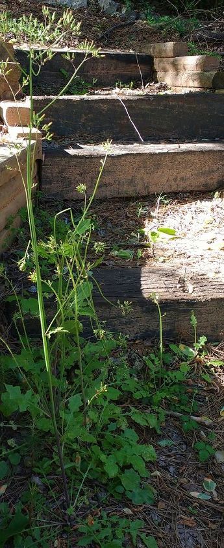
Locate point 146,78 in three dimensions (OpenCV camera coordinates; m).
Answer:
(0.33, -1.89, 4.68)

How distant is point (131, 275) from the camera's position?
2.39m

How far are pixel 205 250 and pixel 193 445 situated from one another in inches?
45.9

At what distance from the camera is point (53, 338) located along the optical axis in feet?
6.68

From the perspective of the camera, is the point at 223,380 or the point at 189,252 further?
the point at 189,252

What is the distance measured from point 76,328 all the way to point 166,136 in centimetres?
268

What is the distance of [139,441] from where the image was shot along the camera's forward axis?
1.91m

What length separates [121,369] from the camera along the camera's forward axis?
79.5 inches

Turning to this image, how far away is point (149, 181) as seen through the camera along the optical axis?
3328mm

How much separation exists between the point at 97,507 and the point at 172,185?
2.31 meters

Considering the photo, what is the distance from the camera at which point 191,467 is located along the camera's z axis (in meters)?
1.88

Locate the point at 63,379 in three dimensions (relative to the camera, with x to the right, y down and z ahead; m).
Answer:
(-0.19, 0.41, 1.90)

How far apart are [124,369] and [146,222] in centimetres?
128

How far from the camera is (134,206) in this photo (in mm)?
3246

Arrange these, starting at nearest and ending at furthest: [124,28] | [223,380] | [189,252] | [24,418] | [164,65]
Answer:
[24,418] → [223,380] → [189,252] → [164,65] → [124,28]

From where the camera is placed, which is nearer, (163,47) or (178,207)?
(178,207)

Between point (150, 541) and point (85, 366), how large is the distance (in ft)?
2.23

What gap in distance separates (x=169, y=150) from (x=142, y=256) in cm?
103

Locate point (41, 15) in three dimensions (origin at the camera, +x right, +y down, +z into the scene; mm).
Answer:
(-784, -2862, 5371)

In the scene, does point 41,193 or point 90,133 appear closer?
point 41,193

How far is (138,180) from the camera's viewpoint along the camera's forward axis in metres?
3.30

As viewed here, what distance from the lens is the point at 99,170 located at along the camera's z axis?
3070 mm

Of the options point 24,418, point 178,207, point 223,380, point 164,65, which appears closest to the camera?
point 24,418
